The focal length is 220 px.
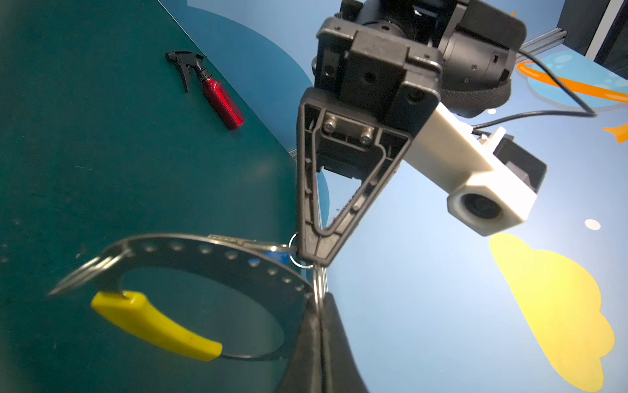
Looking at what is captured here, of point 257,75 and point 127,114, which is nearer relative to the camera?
point 127,114

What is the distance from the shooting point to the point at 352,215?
124 mm

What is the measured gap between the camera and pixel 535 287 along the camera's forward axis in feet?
1.431

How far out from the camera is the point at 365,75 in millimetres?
127

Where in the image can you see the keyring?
(218, 259)

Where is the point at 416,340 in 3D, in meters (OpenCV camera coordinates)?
(0.223, 0.332, 0.486)

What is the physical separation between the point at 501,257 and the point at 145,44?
33.27 inches

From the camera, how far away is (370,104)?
0.136 metres

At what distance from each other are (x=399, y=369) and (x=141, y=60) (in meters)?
0.779

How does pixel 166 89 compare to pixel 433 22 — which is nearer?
pixel 433 22

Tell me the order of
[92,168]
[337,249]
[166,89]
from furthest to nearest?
[166,89] > [92,168] > [337,249]

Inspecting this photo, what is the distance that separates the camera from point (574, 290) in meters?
0.410

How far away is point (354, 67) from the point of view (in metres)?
0.124

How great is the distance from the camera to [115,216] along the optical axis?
28.9 cm

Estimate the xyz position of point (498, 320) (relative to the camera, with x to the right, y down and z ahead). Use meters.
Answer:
(0.364, 0.263, 0.437)

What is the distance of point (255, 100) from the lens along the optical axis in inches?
29.67

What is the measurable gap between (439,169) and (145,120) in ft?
1.447

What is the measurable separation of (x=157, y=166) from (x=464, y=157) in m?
0.423

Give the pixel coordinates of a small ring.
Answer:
(296, 252)
